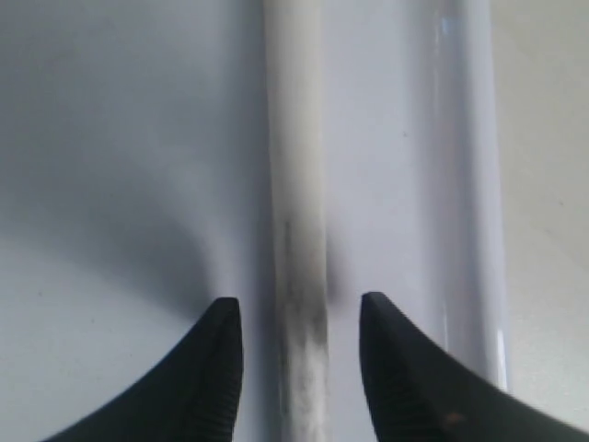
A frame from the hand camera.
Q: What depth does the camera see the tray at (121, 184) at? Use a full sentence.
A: The camera is separated from the tray at (121, 184) by 12.1 centimeters.
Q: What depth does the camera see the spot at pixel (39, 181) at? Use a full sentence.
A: The camera is separated from the spot at pixel (39, 181) by 11.9 centimeters.
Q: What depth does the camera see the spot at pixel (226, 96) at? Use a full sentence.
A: The camera is separated from the spot at pixel (226, 96) by 12.0 centimeters.
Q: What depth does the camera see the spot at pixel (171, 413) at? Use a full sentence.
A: The camera is separated from the spot at pixel (171, 413) by 6.8 centimeters.
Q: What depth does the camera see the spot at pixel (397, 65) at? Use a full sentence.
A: The camera is separated from the spot at pixel (397, 65) by 12.3 centimeters.
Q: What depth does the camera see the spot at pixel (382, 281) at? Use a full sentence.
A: The camera is separated from the spot at pixel (382, 281) by 13.3 centimeters.
